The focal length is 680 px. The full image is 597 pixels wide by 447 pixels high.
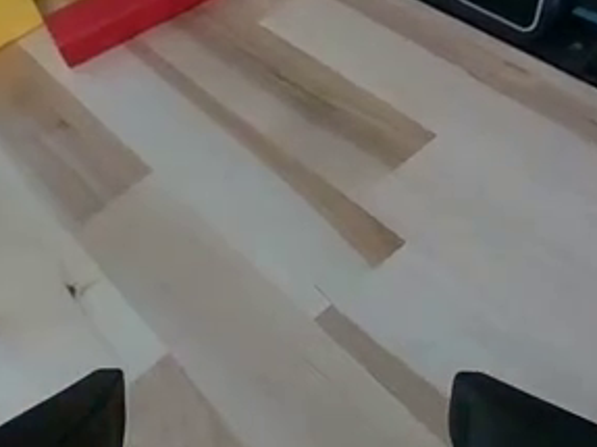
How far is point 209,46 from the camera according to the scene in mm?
321

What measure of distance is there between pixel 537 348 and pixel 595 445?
0.14 meters

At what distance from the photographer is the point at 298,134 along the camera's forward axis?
0.913 ft

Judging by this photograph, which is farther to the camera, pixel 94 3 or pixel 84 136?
pixel 94 3

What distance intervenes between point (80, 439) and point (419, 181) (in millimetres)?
195

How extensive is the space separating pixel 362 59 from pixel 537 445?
237mm

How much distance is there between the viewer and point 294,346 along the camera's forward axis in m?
0.22

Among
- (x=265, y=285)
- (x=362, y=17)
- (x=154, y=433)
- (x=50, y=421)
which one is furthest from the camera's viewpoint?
(x=362, y=17)

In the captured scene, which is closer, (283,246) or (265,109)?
(283,246)

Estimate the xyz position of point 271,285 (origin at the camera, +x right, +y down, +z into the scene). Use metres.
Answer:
(-0.010, 0.022, 0.237)

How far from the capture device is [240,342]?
225 millimetres

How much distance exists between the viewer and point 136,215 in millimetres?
266

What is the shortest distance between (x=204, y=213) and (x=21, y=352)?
0.283 ft

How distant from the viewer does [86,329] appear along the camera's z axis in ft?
0.78

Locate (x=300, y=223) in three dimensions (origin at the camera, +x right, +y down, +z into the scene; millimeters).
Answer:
(0, 0, 251)

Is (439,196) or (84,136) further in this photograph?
(84,136)

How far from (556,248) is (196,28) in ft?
0.64

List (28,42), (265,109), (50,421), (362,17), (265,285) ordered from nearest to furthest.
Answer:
(50,421)
(265,285)
(265,109)
(362,17)
(28,42)

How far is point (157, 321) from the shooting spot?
9.25 inches

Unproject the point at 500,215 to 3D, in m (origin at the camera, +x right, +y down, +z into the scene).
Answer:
(0.069, -0.002, 0.241)

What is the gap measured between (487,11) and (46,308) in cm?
20.9

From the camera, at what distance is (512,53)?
0.939 feet

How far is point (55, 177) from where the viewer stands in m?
0.28
